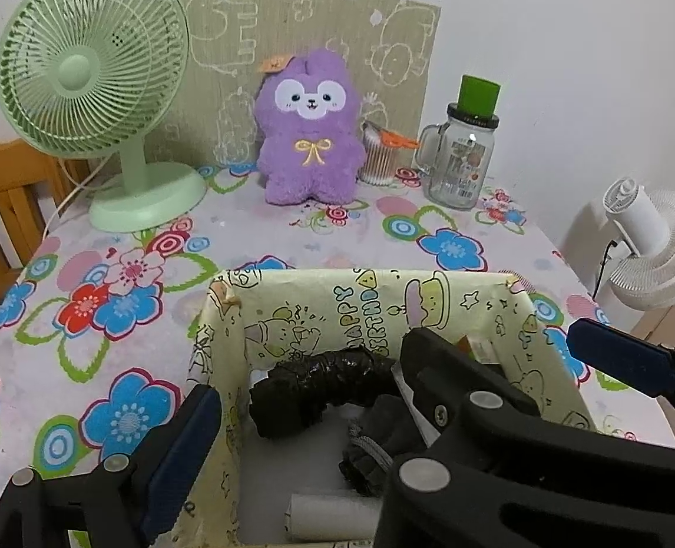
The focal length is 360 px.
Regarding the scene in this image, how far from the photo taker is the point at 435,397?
0.079 metres

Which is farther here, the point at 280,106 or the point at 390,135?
the point at 390,135

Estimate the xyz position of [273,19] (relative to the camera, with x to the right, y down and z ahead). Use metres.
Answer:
(-0.091, -0.362, 0.415)

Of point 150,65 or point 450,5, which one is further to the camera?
point 450,5

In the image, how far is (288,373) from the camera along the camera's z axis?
20.4 cm

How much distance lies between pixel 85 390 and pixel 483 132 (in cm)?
51.6

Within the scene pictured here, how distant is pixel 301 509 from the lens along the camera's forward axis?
6.49 inches

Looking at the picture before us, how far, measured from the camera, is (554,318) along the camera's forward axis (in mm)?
339

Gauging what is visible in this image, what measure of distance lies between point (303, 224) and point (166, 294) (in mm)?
180

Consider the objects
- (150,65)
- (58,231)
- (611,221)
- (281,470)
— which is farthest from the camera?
(611,221)

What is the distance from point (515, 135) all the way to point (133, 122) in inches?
23.75

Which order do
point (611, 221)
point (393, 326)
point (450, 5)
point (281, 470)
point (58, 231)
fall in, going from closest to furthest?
point (281, 470)
point (393, 326)
point (58, 231)
point (450, 5)
point (611, 221)

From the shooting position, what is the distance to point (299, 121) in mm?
419

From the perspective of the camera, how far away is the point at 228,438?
0.167 meters

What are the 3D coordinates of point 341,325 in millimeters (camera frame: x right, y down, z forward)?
(2, 33, 227)

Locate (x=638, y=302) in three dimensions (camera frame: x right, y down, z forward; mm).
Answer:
(625, 49, 561)

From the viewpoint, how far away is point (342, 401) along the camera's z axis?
0.712ft

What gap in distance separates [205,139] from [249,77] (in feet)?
0.396

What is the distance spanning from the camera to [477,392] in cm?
7.1

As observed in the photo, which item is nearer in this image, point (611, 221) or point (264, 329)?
point (264, 329)

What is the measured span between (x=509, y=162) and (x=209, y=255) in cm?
55.5

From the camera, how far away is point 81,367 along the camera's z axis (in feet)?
0.804

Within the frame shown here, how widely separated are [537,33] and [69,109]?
0.672 metres
